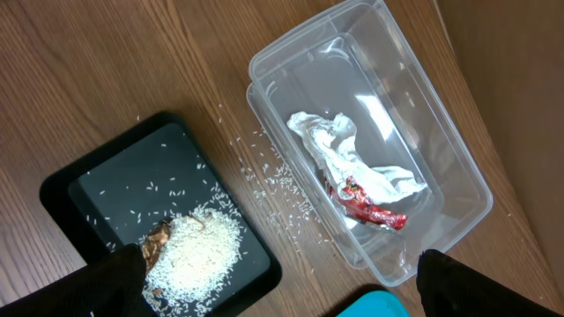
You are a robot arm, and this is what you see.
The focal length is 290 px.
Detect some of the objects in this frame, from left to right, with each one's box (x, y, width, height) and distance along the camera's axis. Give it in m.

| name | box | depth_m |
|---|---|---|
| black tray | [40, 113, 241, 202] | 0.371 |
| white rice pile | [144, 207, 97, 105] | 0.393 |
| clear plastic container | [248, 0, 245, 286] | 0.436 |
| crumpled white tissue | [286, 112, 141, 92] | 0.371 |
| red candy wrapper | [329, 177, 79, 53] | 0.405 |

